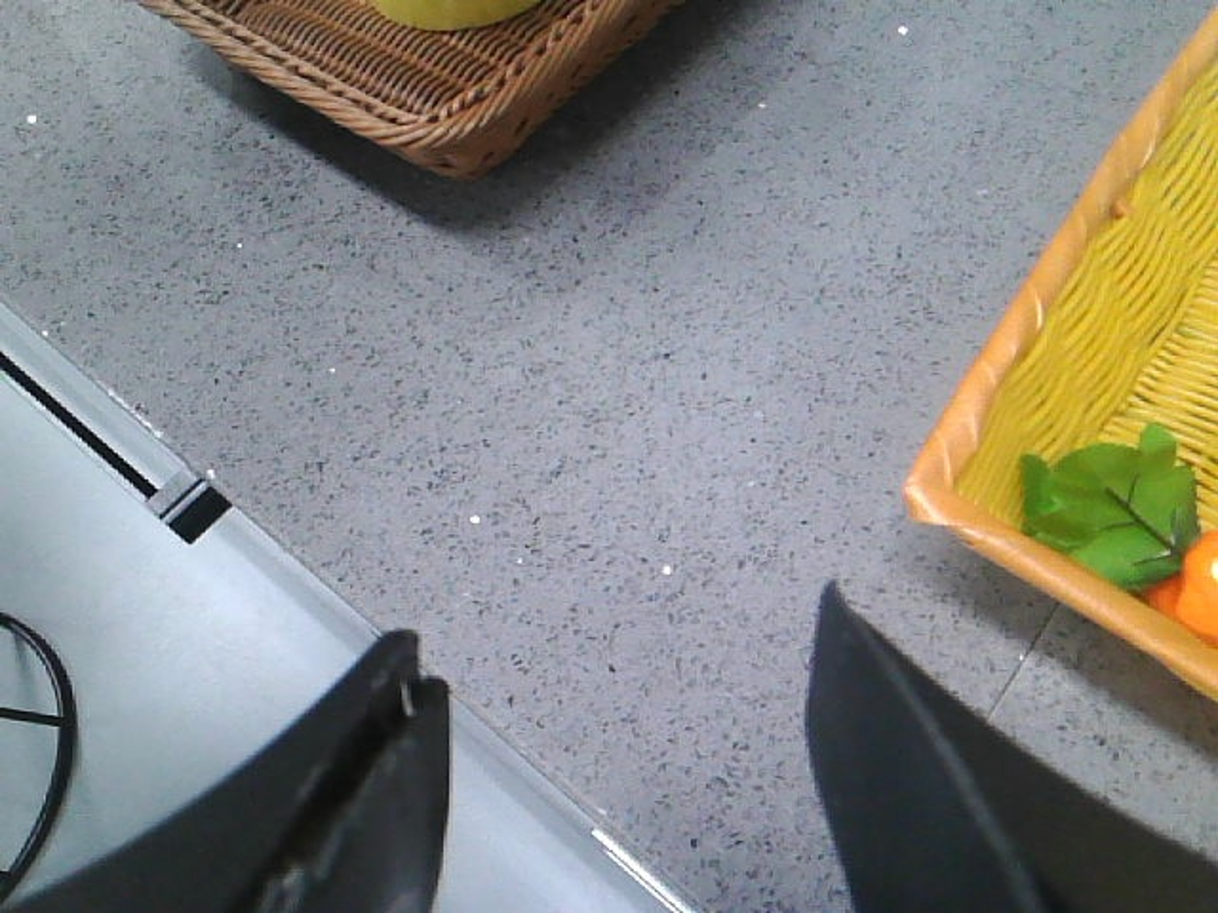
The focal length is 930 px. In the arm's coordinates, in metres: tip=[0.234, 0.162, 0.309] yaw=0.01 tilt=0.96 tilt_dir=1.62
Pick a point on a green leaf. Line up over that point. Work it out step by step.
Green leaf: pixel (1116, 505)
Spot straight below the gripper: below the image
Gap right in the image ≈ 0.136 m
Gap up in the image ≈ 0.097 m
Image right, in the arm's axes = (cos(yaw), sin(yaw)) = (cos(0.01), sin(0.01)) = (1.000, 0.010)
Image up, in the arm's axes = (-sin(yaw), cos(yaw)) = (-0.010, 1.000)
Move = gap right × image right + gap up × image up = 0.136 × (1.000, 0.010) + 0.097 × (-0.010, 1.000) = (0.135, 0.098) m
New position = tip + move = (0.234, 0.162) + (0.135, 0.098) = (0.369, 0.260) m
Distance to move = √(0.135² + 0.098²) = 0.167 m
Lined up before the move (within 0.02 m)? 0.167 ≥ 0.02, so no
